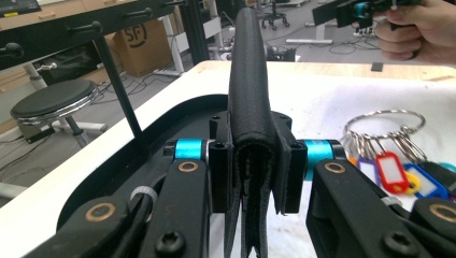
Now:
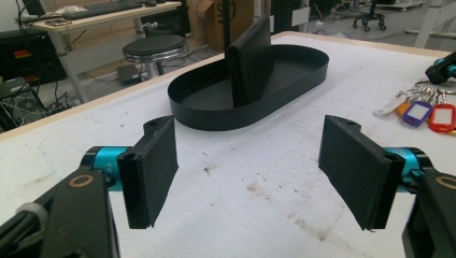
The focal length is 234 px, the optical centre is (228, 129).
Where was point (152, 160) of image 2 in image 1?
on the gripper
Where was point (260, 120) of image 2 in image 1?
hidden
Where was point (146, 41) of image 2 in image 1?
[43, 94]
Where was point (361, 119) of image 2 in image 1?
hidden
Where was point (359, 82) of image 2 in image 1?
[296, 129]
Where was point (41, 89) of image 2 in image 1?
out of view
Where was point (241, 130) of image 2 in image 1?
out of view
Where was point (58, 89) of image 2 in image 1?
out of view
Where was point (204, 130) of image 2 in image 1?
out of view
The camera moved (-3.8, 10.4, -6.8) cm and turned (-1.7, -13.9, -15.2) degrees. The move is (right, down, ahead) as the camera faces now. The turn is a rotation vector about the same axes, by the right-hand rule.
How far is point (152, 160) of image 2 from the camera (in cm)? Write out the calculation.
In image 1: it moves with the camera, so can't triangulate
Estimated depth ≈ 8.1 cm
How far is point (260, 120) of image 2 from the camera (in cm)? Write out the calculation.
In image 1: hidden, so can't triangulate
Estimated depth ≈ 30.5 cm
